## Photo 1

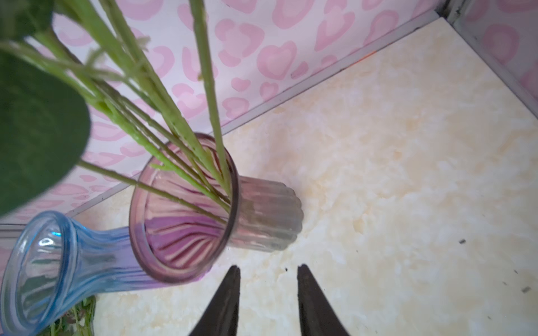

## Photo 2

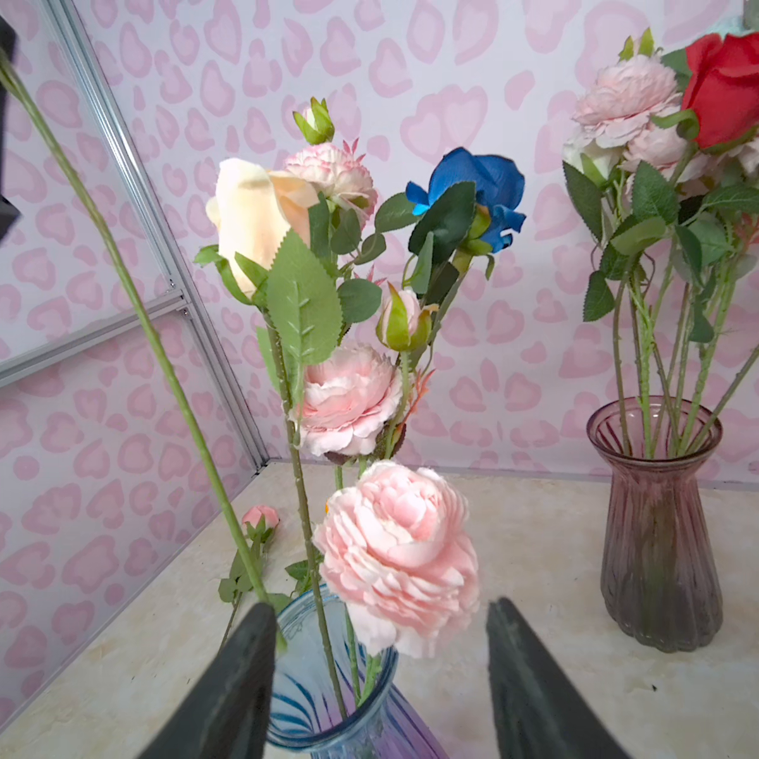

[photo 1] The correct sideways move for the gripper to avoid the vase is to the right.
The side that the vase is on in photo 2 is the right.
